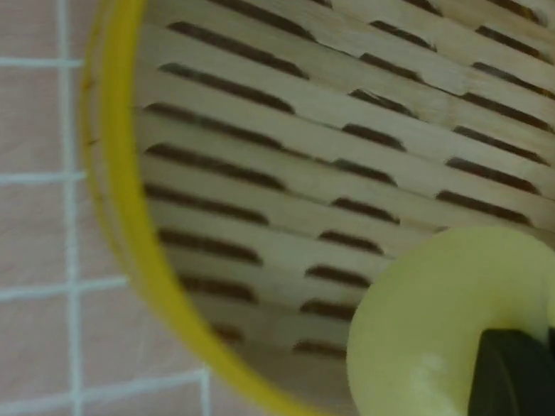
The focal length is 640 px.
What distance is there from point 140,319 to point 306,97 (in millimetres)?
107

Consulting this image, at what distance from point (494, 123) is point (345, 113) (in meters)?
0.079

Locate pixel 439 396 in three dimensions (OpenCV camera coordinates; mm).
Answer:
(29, 34, 114)

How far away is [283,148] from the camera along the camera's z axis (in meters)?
0.249

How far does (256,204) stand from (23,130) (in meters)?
0.086

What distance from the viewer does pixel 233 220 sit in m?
0.236

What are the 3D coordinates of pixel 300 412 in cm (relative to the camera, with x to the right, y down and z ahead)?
(0.8, 6.6, 20.5)

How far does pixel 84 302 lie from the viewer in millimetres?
235

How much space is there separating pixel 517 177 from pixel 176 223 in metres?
0.164

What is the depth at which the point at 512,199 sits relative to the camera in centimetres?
29.4

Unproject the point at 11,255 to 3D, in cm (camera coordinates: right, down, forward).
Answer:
(-9.3, 1.7, 22.5)

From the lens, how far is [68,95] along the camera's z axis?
0.762 feet

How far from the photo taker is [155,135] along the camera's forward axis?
225 mm

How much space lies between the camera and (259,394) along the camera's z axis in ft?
0.651

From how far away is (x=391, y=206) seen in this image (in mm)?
267

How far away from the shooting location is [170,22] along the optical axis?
22.7cm

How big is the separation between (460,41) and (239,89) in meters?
0.105

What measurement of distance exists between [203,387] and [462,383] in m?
0.159

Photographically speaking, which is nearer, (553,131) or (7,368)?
(7,368)

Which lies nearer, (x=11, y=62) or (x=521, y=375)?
(x=521, y=375)

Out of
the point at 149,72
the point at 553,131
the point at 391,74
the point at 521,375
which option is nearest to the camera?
the point at 521,375

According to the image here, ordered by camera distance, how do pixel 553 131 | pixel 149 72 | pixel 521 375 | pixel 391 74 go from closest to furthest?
pixel 521 375, pixel 149 72, pixel 391 74, pixel 553 131

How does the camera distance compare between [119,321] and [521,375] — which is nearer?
[521,375]
